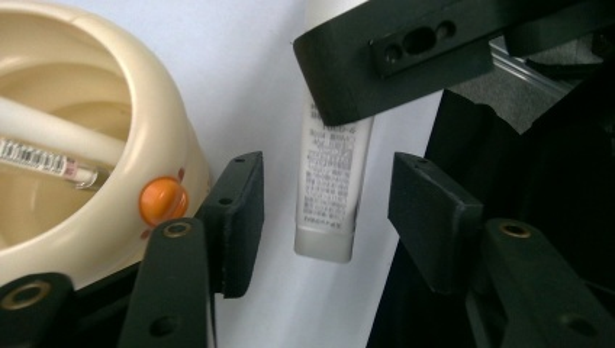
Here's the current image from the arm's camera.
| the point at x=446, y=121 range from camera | 25 centimeters. |
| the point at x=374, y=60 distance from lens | 7 centimeters. |
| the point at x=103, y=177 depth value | 14 centimeters. |
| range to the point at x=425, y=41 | 7 centimeters. |
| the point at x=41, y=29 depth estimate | 11 centimeters. |
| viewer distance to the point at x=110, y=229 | 9 centimeters. |
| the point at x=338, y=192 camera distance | 10 centimeters. |
